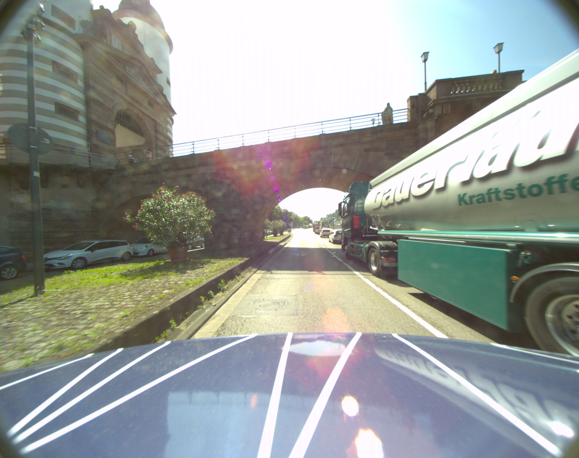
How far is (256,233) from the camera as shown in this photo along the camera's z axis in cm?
1868

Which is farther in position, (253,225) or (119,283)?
(253,225)

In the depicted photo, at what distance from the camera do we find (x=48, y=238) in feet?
40.7

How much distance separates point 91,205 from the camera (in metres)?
14.4

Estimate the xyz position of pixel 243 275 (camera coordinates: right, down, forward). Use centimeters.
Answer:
(-162, 151, 697)

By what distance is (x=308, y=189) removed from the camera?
19.9 meters

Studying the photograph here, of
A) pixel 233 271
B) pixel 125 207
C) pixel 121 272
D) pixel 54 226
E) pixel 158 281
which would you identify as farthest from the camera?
pixel 125 207

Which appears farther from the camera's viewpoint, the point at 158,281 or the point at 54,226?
the point at 54,226

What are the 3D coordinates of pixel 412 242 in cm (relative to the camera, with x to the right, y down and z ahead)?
(270, 25, 449)

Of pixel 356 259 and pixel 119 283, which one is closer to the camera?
pixel 119 283

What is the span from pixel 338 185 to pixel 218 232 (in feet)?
35.2

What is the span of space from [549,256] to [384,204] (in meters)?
4.34

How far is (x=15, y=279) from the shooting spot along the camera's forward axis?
848cm

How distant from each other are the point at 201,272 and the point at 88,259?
928 centimetres

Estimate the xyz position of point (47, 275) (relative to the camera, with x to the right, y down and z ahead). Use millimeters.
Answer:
(-11618, 2107, 9711)

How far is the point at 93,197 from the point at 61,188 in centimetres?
178

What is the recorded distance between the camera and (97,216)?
14760 mm

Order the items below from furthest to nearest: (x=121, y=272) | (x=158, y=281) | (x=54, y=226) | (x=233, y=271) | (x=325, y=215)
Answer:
1. (x=325, y=215)
2. (x=54, y=226)
3. (x=121, y=272)
4. (x=233, y=271)
5. (x=158, y=281)

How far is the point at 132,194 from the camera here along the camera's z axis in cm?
1463

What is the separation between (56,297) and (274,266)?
6.54 metres

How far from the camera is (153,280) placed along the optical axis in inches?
218

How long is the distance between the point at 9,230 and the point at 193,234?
12581mm

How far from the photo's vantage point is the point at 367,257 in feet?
22.9
